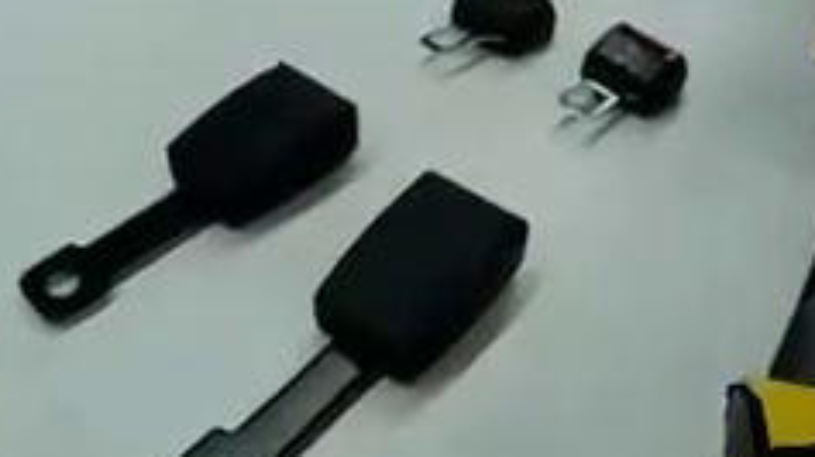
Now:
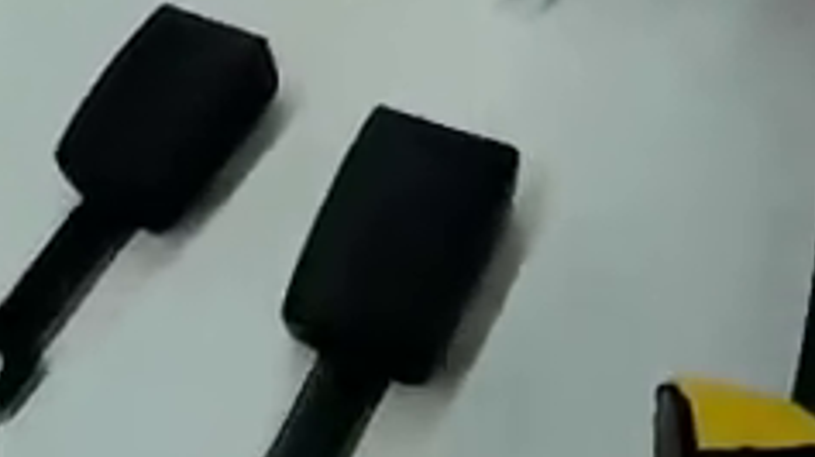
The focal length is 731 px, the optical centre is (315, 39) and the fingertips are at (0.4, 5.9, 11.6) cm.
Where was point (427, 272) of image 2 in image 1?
[438, 289]
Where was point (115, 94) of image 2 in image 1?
[226, 118]
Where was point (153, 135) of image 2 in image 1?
[248, 156]
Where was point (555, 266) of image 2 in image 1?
[543, 327]
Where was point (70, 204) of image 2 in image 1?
[167, 188]
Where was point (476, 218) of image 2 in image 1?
[486, 267]
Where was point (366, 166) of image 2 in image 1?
[407, 210]
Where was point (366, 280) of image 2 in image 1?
[383, 291]
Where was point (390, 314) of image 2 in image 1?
[396, 323]
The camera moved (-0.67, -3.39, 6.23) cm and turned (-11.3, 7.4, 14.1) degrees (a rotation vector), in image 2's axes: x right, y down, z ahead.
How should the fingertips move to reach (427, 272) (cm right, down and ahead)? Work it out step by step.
Same point in image 1: (438, 289)
Lens distortion: small
With the camera's turn undone = (438, 289) rotated by (11.3, -7.4, -14.1) degrees = (377, 111)
Disparity in y = 111 - 272 = -161 px
Pixels from centre = 111 - 39 = 72 px
Depth = (focal length · move down - pixels from centre · move ahead) / disparity = (731 · (-3.39) - 72 · 6.23) / (-161) = (-2478.09 - 448.56) / (-161) = -2926.65 / (-161) = 18.2 cm
Right of the camera ≈ 2.9 cm
Down from the camera ≈ 6.1 cm
Offset = (right, down, depth) - fingertips = (2.9, 6.1, 18.2) - (0.4, 5.9, 11.6) = (2.5, 0.2, 6.6) cm
Between the fingers? no
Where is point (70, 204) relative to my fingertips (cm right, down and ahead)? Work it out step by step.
Same point in image 1: (167, 188)
Lens distortion: large, but it mostly cancels out here
With the camera's turn undone = (167, 188) rotated by (11.3, -7.4, -14.1) degrees = (95, 89)
Disparity in y = 89 - 204 = -115 px
Pixels from centre = 89 - 39 = 50 px
Depth = (focal length · move down - pixels from centre · move ahead) / disparity = (731 · (-3.39) - 50 · 6.23) / (-115) = (-2478.09 - 311.5) / (-115) = -2789.59 / (-115) = 24.3 cm
Right of the camera ≈ -8.6 cm
Down from the camera ≈ 5.8 cm
Offset = (right, down, depth) - fingertips = (-8.6, 5.8, 24.3) - (0.4, 5.9, 11.6) = (-9.0, -0.1, 12.7) cm
Between the fingers? no
